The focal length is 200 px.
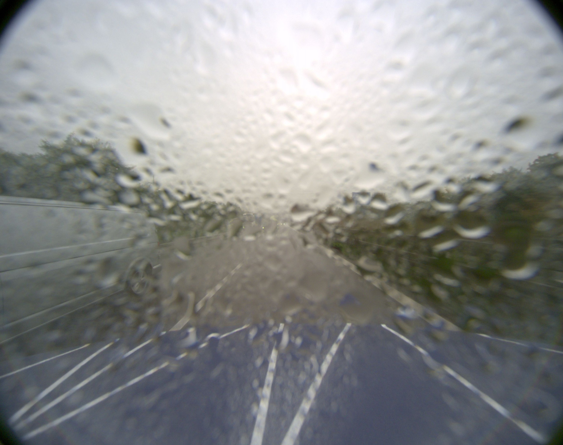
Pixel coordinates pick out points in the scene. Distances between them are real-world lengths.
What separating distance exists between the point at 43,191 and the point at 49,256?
75.6 feet

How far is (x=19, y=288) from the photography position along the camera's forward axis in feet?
7.57

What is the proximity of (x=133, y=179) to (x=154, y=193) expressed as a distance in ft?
19.5

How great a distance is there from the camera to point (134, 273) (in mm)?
4031

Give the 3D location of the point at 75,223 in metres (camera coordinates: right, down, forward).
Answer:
(-3.20, -0.02, 3.05)

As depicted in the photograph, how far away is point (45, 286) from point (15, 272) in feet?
1.16

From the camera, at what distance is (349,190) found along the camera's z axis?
161 feet

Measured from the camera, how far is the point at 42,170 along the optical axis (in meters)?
16.1

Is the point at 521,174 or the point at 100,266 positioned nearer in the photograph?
the point at 100,266

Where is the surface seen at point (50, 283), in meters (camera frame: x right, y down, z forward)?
(-3.06, 0.78, 2.60)

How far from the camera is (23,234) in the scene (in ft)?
7.96

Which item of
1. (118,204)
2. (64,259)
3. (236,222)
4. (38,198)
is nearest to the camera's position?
(64,259)

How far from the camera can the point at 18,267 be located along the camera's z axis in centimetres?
229

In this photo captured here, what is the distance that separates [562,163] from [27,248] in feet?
128

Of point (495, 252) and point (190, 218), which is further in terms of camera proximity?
point (190, 218)

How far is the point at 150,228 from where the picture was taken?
4.76m

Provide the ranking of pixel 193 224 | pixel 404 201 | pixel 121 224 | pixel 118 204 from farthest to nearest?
1. pixel 404 201
2. pixel 193 224
3. pixel 118 204
4. pixel 121 224

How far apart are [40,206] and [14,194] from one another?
1.99m

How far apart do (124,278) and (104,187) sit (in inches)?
946

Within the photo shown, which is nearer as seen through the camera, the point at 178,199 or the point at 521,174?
the point at 521,174

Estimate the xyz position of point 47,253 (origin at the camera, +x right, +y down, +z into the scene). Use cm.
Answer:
(-313, 39, 262)

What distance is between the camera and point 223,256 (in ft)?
31.8

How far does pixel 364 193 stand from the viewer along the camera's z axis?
4874 cm
